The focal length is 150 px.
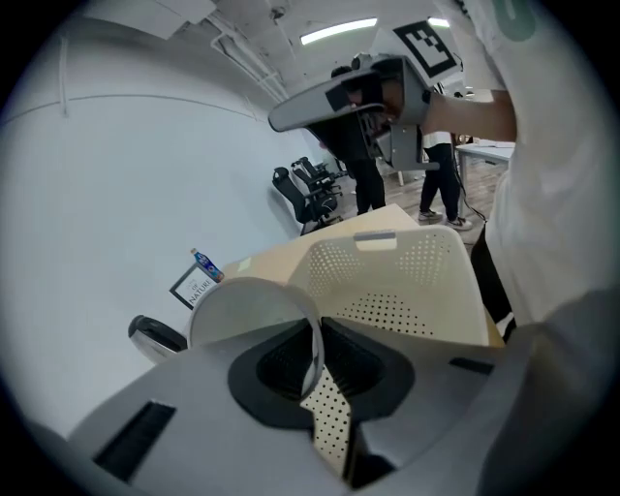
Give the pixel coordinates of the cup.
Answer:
[247,310]

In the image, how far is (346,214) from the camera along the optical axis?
2.308 metres

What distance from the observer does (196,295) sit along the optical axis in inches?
17.92

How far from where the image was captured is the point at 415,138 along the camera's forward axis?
0.385ft

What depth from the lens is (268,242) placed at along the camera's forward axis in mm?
1433

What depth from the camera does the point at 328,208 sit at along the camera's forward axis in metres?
1.995

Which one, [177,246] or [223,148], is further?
[223,148]

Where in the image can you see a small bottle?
(202, 263)

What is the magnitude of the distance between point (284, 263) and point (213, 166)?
108.8cm

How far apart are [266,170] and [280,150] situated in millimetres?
1103

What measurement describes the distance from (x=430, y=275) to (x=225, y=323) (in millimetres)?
310

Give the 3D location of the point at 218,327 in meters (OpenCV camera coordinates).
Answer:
(-0.085, 0.073, 0.110)

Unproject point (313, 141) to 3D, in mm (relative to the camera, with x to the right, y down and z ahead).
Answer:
(35, -3506, 4237)

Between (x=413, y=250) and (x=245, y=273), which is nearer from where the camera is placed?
(x=413, y=250)

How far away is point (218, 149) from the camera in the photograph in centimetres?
106.7

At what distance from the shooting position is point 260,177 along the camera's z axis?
1.614 meters

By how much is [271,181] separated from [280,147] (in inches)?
51.23

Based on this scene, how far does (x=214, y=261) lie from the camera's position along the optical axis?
0.826 m

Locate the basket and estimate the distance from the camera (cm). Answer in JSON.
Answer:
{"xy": [413, 277], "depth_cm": 24.4}

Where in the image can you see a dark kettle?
(154, 335)

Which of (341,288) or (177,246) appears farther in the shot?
(177,246)
